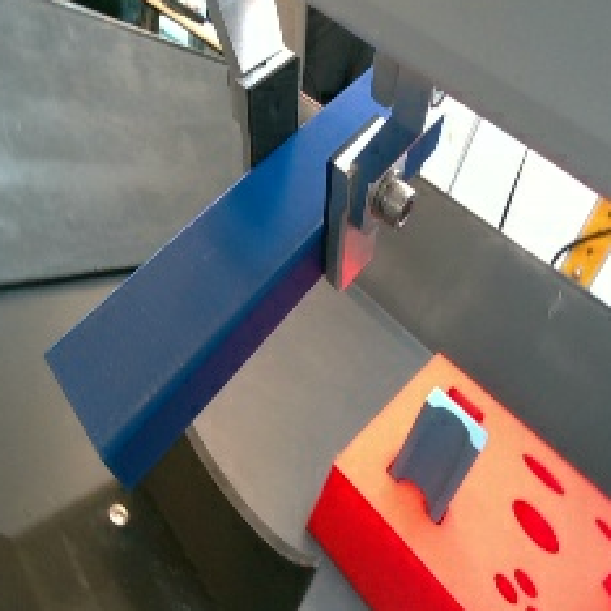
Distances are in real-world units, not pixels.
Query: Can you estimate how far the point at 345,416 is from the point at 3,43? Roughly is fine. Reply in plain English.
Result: The point at 3,43 and the point at 345,416 are 397 mm apart.
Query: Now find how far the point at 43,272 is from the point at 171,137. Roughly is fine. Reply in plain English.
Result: Between the point at 171,137 and the point at 43,272, the distance is 195 mm.
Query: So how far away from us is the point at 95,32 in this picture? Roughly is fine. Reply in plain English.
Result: The point at 95,32 appears at a camera distance of 413 mm.
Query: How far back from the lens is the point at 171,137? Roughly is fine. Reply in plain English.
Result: The point at 171,137 is at a depth of 466 mm.
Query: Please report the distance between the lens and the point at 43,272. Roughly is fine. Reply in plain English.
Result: The z-distance from the camera to the point at 43,272 is 333 mm.
